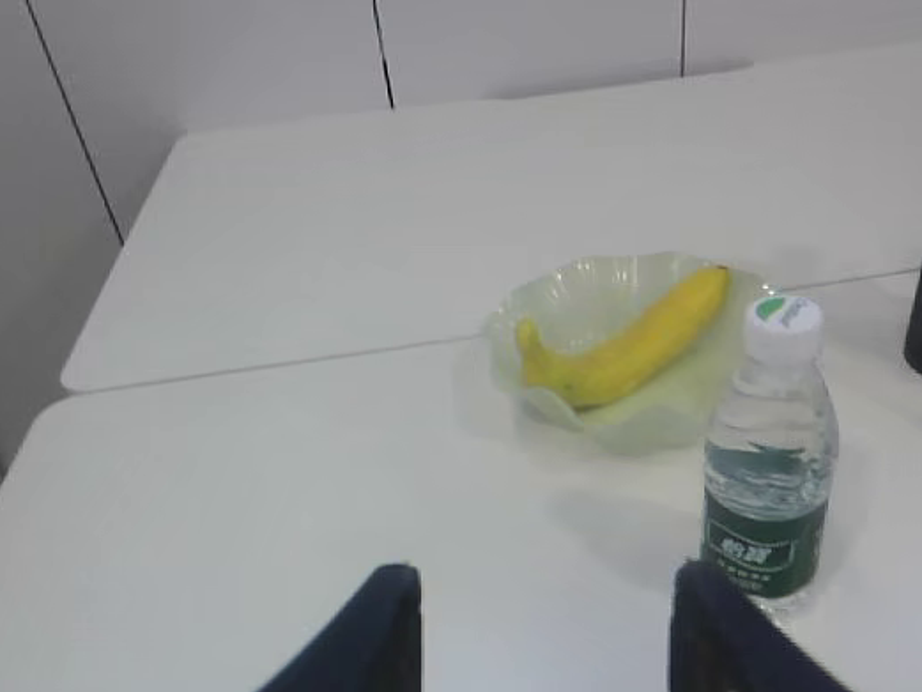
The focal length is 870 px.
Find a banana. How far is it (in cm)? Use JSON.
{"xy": [600, 376], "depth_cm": 58.8}
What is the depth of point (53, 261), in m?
1.25
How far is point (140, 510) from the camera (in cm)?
56.2
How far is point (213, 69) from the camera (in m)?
1.11
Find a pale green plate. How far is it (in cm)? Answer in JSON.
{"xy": [581, 305], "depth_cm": 66.7}
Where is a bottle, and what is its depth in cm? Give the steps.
Location: (772, 434)
Opposite edges: (706, 441), (833, 464)
Span in the image = √((833 − 706)² + (464 − 441)²) = 129 px
Real span ≈ 5.6 cm
Distance from the camera = focal length × real span ÷ span in the image = 870 × 5.6 ÷ 129 = 37.8 cm
